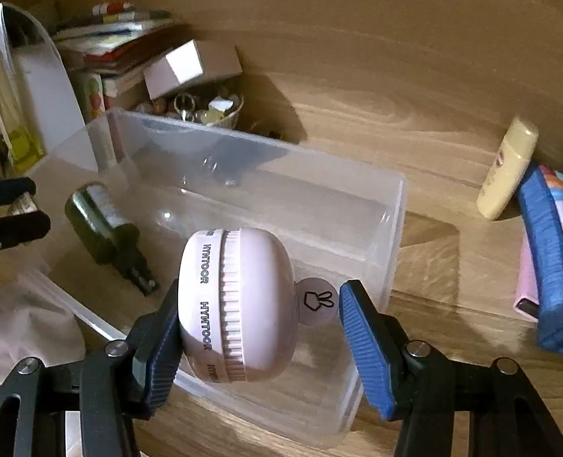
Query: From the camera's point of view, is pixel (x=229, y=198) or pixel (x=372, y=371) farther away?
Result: Pixel (x=229, y=198).
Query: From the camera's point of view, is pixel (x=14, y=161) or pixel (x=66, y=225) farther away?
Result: Pixel (x=14, y=161).
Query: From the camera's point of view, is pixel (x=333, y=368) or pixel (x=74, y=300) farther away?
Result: Pixel (x=333, y=368).
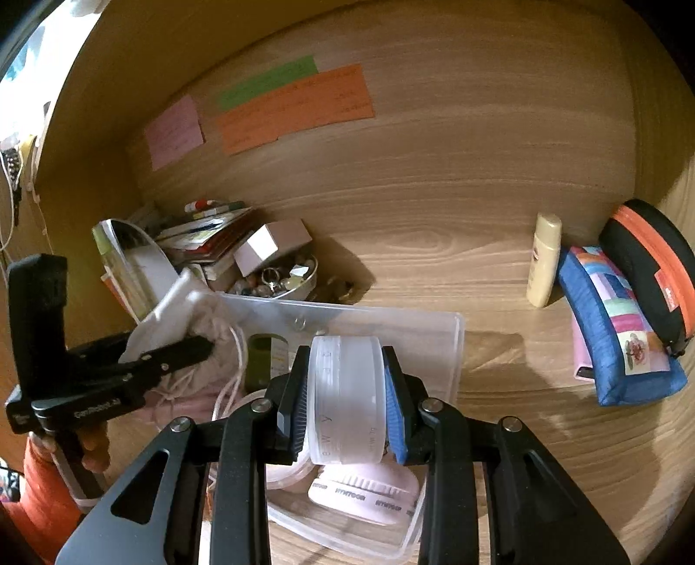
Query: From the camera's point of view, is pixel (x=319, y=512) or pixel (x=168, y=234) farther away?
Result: Pixel (x=168, y=234).
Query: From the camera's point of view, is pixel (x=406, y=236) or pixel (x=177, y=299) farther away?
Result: Pixel (x=406, y=236).
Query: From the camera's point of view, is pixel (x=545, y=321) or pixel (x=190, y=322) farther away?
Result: Pixel (x=545, y=321).
